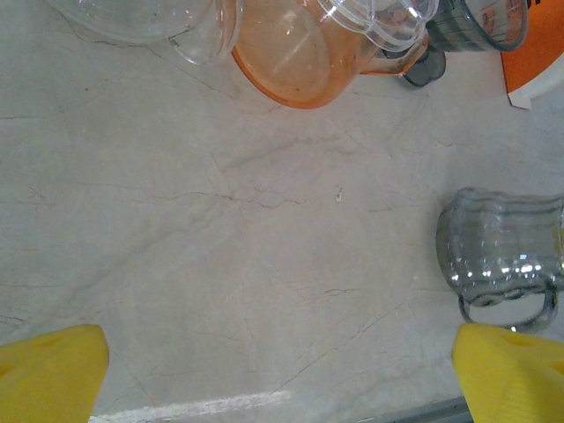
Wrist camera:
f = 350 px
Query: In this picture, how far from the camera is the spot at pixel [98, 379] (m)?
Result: The spot at pixel [98, 379] sits 0.089 m from the camera.
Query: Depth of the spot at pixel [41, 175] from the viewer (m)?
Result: The z-distance from the camera to the spot at pixel [41, 175] is 0.169 m.
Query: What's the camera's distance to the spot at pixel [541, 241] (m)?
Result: In this image, the depth of the spot at pixel [541, 241] is roughly 0.270 m.
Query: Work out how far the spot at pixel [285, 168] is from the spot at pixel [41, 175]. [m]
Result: Between the spot at pixel [285, 168] and the spot at pixel [41, 175], the distance is 0.142 m.
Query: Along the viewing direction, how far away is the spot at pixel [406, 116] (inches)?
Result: The distance between the lens and the spot at pixel [406, 116] is 12.4 in.
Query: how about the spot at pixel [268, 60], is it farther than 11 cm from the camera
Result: Yes
